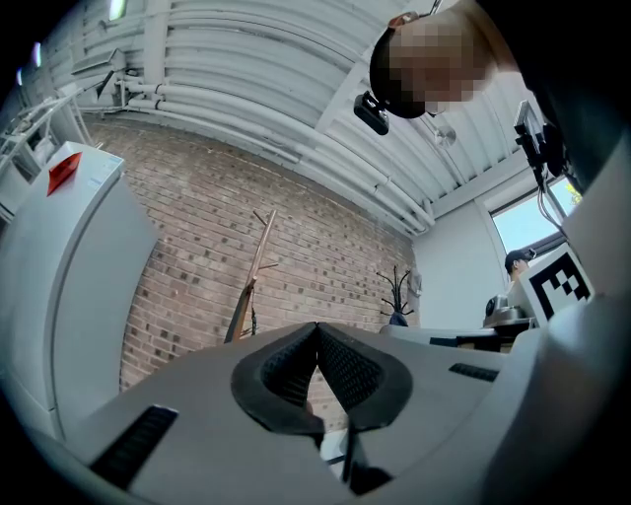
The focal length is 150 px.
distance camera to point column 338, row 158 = 138 cm.
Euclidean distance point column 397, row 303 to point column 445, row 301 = 109 cm.
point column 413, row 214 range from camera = 186 cm.
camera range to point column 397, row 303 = 104 cm.
